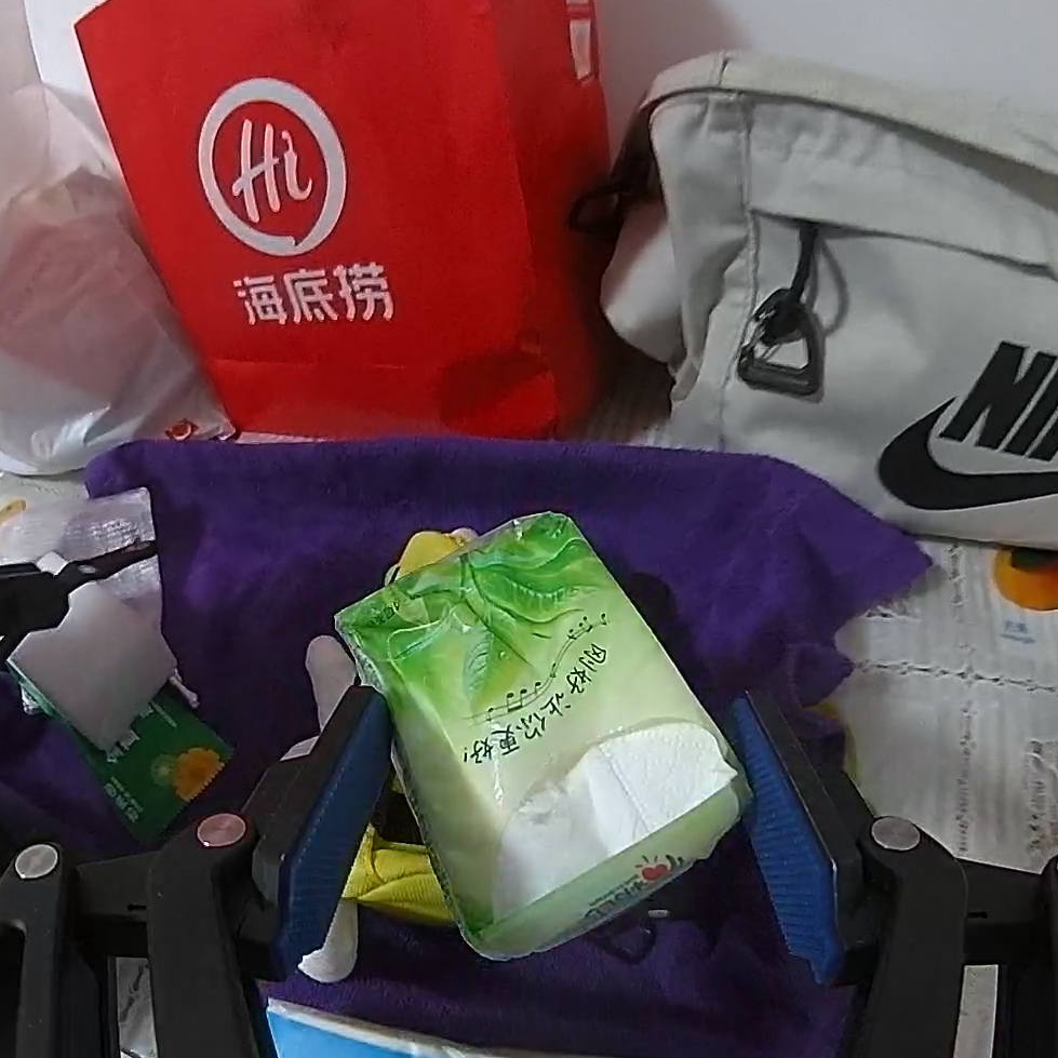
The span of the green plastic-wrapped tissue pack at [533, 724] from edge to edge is 5.1cm.
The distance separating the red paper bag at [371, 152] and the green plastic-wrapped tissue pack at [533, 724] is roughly 22.6cm.
